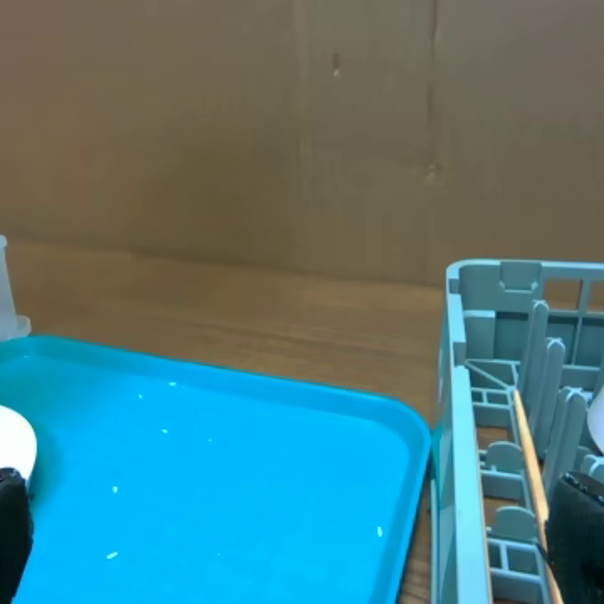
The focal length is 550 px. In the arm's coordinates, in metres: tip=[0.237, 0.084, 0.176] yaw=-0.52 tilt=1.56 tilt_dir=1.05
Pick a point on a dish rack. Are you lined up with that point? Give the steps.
Dish rack: pixel (544, 321)
Where the gripper would land if lowered vertically: below the picture
Gap right in the picture ≈ 0.178 m
Gap up in the picture ≈ 0.275 m
Picture right, in the arm's axes = (cos(yaw), sin(yaw)) = (cos(-0.52), sin(-0.52)) = (0.868, -0.497)
Picture up, in the arm's axes = (-sin(yaw), cos(yaw)) = (0.497, 0.868)
Move = gap right · picture right + gap up · picture up = 0.178 · (0.868, -0.497) + 0.275 · (0.497, 0.868) = (0.291, 0.150) m
Goal = tip + move = (0.237, 0.084) + (0.291, 0.150) = (0.528, 0.234) m
Distance to move = √(0.291² + 0.150²) = 0.327 m
Lined up (within 0.02 m)? 0.327 ≥ 0.02, so no
